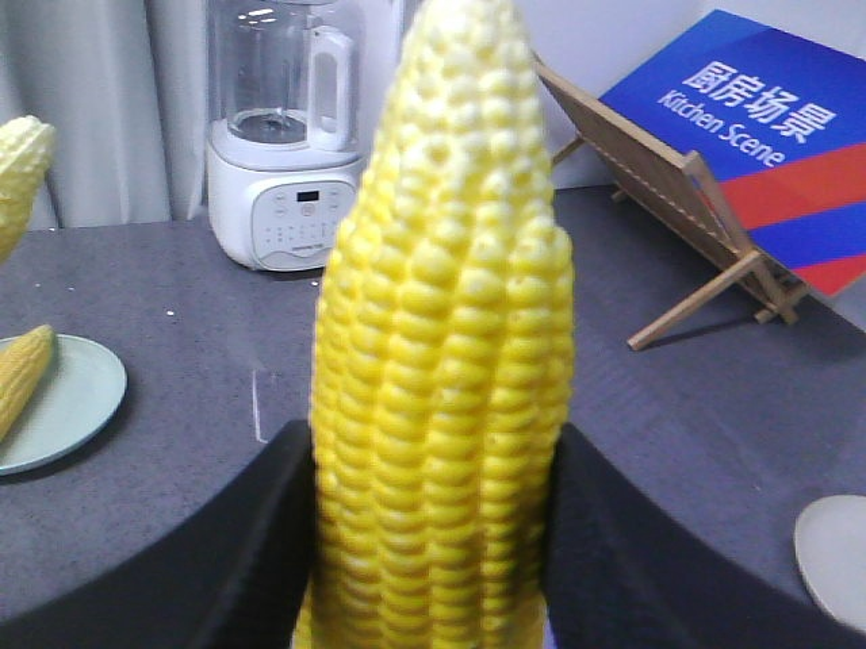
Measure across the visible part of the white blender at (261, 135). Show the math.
True span ~ 20.1 cm
Opposite edges: (210, 135), (356, 135)
Span in pixels = 356 - 210 = 146 px
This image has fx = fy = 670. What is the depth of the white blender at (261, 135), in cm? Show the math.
Distance from the camera = focal length * true span / span in pixels = 670 * 20.1 / 146 = 92.2 cm
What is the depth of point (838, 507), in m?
0.689
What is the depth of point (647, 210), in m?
1.252
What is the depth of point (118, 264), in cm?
91.5
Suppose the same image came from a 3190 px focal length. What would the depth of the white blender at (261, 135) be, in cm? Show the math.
Distance from the camera = focal length * true span / span in pixels = 3190 * 20.1 / 146 = 439.2 cm
